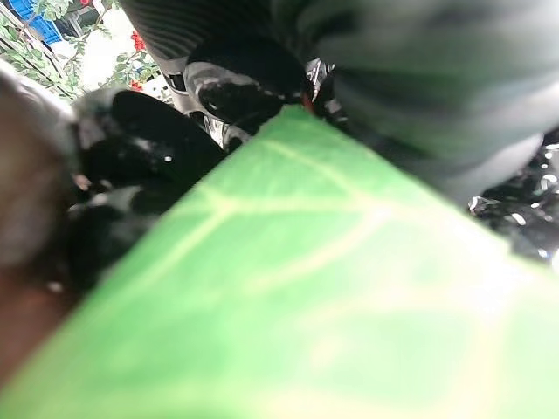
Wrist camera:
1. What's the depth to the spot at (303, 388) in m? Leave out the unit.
0.065
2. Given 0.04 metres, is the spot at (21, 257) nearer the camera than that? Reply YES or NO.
NO
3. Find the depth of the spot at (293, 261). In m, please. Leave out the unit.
0.081
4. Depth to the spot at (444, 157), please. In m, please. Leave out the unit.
0.080
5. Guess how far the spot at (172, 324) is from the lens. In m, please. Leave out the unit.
0.074
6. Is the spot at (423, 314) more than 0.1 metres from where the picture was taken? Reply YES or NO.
NO
